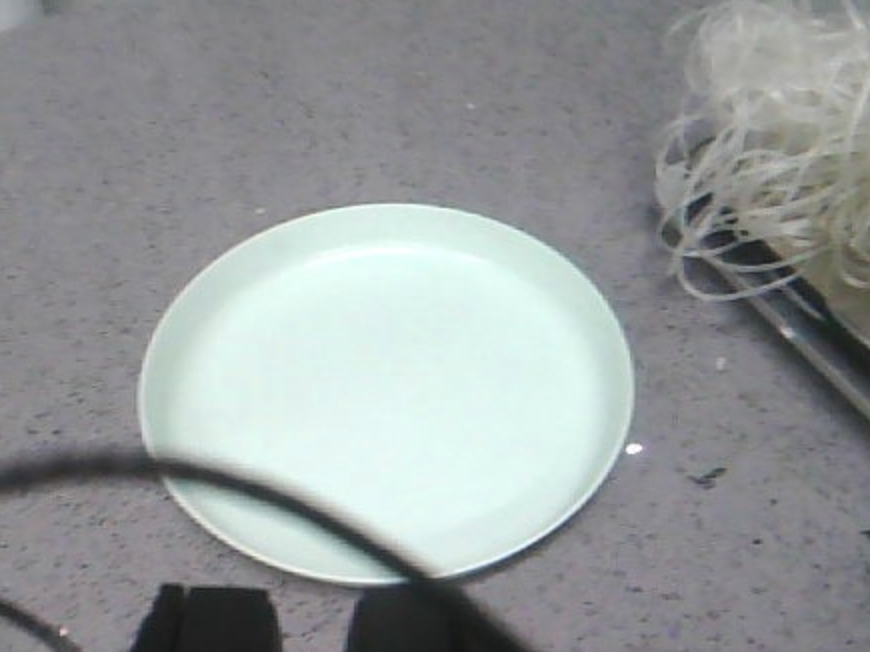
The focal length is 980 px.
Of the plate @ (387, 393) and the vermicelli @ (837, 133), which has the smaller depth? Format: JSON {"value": "vermicelli"}
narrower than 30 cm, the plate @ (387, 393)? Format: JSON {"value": true}
